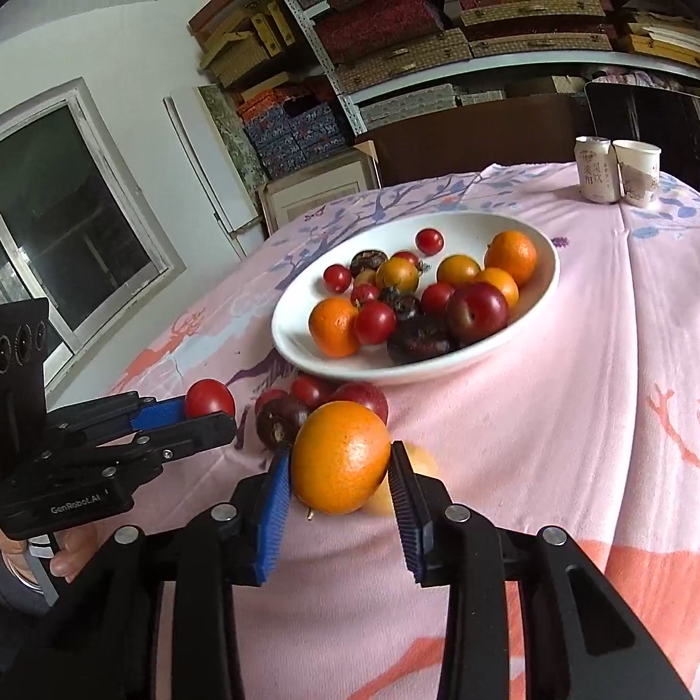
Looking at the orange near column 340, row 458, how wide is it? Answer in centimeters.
3 cm.
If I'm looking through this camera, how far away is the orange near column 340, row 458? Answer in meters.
0.10 m.
